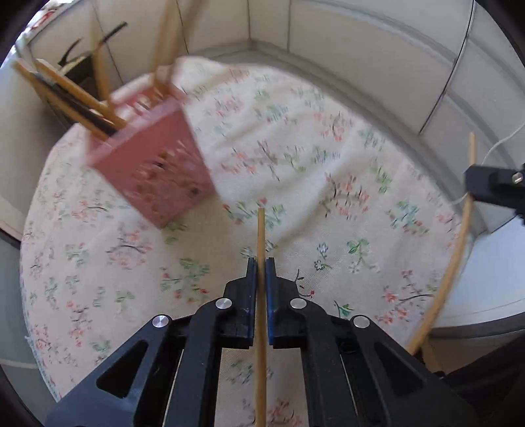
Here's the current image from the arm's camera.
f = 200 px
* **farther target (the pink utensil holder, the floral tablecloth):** the floral tablecloth
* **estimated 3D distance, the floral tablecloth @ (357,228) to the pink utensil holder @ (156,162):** 18cm
